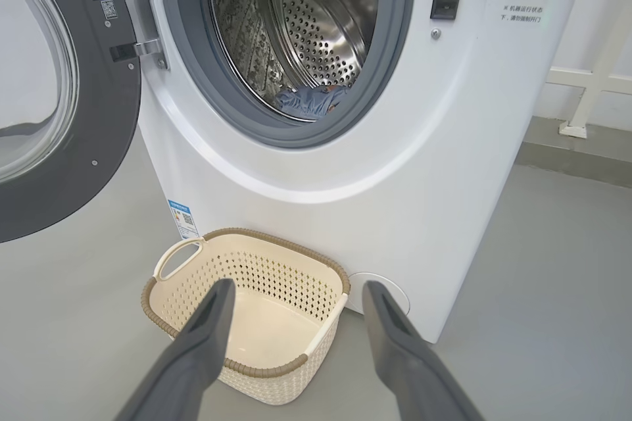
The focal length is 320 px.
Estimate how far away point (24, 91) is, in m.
0.368
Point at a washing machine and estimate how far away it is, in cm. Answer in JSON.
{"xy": [363, 175], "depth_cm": 38.6}
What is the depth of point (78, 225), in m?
0.828
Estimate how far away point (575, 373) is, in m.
0.426
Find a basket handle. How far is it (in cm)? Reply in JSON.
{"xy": [199, 241], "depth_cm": 53.1}
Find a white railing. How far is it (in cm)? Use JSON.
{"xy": [596, 81], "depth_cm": 69.3}
